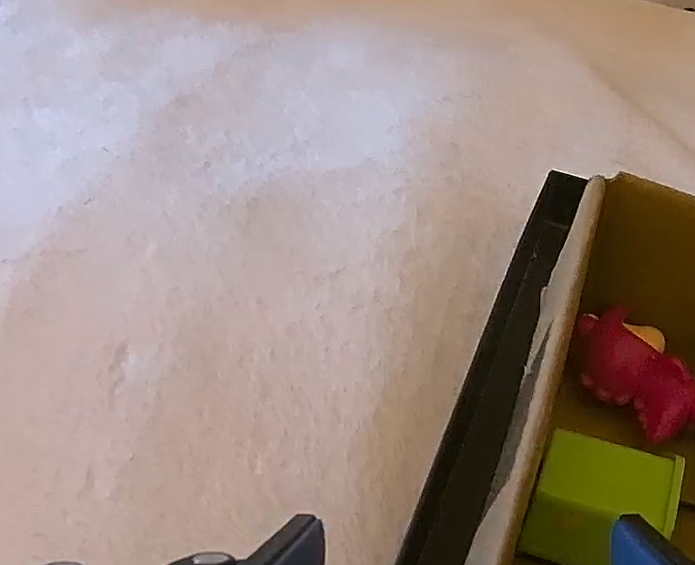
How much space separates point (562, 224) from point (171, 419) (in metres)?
0.223

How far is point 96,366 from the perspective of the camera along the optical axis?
319mm

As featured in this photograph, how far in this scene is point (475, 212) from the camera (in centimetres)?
38.1

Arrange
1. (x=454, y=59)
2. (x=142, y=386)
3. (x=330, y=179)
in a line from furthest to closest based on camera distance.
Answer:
(x=454, y=59)
(x=330, y=179)
(x=142, y=386)

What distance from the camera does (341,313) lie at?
0.332 m

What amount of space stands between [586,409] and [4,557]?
264 millimetres

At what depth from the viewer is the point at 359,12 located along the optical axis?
0.580 metres

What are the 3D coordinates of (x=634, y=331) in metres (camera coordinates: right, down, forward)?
(0.120, 0.019, 0.267)

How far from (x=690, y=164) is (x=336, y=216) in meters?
0.249

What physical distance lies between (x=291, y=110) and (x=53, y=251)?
0.621 ft

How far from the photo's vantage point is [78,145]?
459mm

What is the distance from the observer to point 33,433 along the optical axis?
0.967 ft

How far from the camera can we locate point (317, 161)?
1.390 ft

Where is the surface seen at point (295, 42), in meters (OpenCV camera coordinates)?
(-0.048, -0.200, 0.543)

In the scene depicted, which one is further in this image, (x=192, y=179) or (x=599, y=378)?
(x=192, y=179)

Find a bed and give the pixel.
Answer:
[133,233]

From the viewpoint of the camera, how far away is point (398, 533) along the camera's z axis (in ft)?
0.831

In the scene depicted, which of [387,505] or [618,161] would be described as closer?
[387,505]
